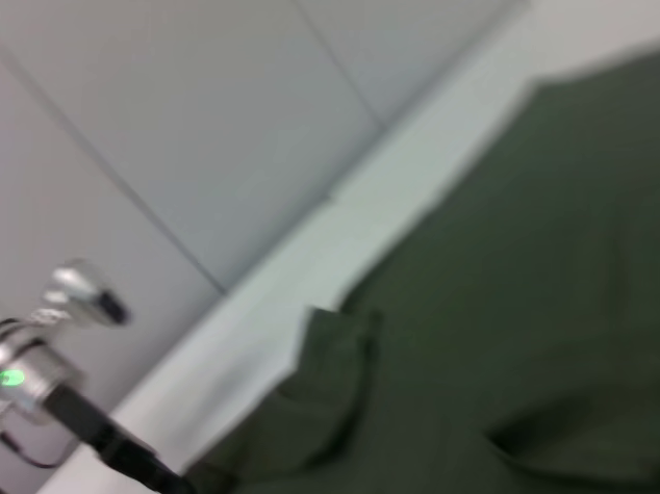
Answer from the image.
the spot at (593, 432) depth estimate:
0.339 metres
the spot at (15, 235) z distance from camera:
0.829 metres
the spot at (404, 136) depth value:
1.011 metres
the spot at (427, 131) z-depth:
0.954 metres
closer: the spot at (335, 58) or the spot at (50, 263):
the spot at (50, 263)
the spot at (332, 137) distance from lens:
1.036 metres
